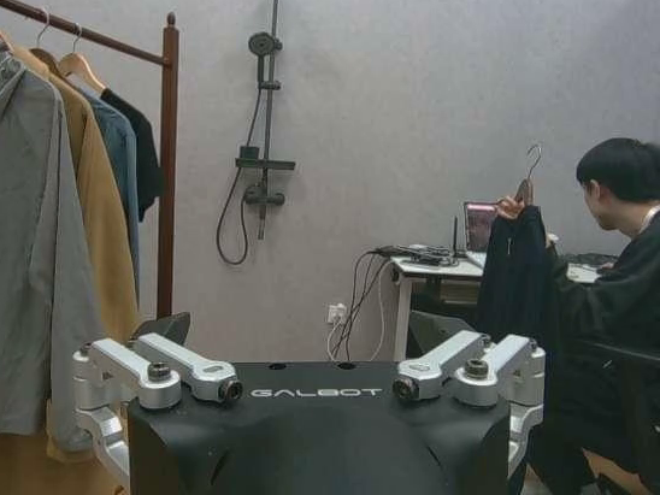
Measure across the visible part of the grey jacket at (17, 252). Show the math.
Physical span ~ 67.0 cm
Endpoints: (11, 57), (23, 434)
Span in pixels = sqrt((23 - 11)**2 + (434 - 57)**2) = 377 px
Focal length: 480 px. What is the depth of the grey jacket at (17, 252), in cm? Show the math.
Depth = focal length * physical span / span in pixels = 480 * 67.0 / 377 = 85.3 cm
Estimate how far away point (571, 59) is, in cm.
223.8
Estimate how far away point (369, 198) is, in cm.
232.4
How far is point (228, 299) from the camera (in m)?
2.39
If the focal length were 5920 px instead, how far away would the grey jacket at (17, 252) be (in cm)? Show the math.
Depth = focal length * physical span / span in pixels = 5920 * 67.0 / 377 = 1052.1 cm
